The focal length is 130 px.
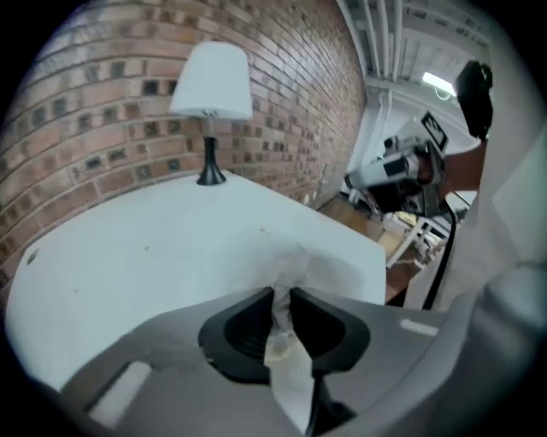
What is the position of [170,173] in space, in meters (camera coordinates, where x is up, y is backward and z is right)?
(0.165, -0.341, -0.355)

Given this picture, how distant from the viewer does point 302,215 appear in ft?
0.968

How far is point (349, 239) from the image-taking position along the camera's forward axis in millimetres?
249

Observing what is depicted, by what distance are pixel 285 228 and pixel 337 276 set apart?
12.3 cm

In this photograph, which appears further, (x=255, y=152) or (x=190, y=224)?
(x=255, y=152)

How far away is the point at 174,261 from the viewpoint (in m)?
0.141

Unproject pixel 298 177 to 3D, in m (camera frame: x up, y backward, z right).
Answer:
(0.384, -1.047, 0.176)

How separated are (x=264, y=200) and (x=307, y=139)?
2.759ft

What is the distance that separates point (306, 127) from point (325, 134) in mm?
398

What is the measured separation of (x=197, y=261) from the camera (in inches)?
5.93

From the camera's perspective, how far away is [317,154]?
44.46 inches

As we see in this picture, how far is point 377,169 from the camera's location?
0.418 feet

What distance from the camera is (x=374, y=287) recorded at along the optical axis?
159 mm

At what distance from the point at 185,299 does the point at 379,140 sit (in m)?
3.387

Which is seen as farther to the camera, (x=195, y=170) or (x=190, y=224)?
(x=195, y=170)

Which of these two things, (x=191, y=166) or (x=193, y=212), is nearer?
(x=193, y=212)

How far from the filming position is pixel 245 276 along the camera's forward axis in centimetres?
14.9
